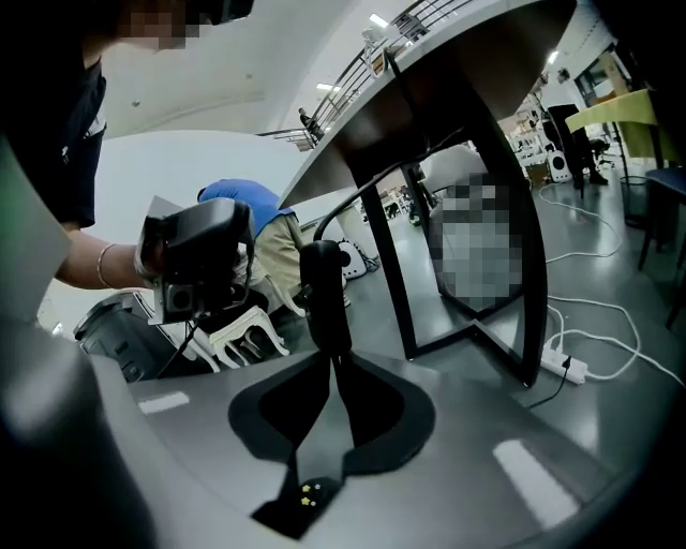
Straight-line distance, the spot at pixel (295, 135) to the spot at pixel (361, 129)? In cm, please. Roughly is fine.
533 centimeters
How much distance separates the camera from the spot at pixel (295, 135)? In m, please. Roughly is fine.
3.83 meters
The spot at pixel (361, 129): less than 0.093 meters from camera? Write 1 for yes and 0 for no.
0
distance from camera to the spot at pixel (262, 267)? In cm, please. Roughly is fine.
137 centimeters
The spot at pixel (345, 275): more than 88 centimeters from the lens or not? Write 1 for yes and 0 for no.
1
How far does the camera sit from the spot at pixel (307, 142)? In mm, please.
4054 millimeters
